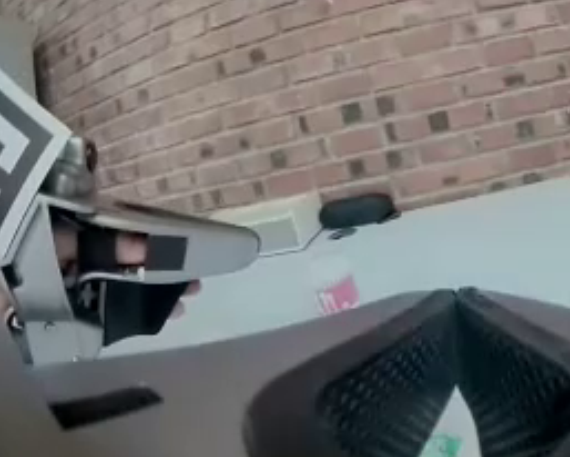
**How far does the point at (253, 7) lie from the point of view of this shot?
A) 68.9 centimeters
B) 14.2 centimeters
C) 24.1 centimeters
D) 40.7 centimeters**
A)

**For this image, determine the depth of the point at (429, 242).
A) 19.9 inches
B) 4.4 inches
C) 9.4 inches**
A)

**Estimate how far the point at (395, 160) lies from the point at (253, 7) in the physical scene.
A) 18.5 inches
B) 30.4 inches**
A)

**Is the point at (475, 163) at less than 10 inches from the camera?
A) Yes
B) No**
B)

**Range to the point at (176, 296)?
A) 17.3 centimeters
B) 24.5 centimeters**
B)

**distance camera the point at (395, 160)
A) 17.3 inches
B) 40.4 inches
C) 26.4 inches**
C)

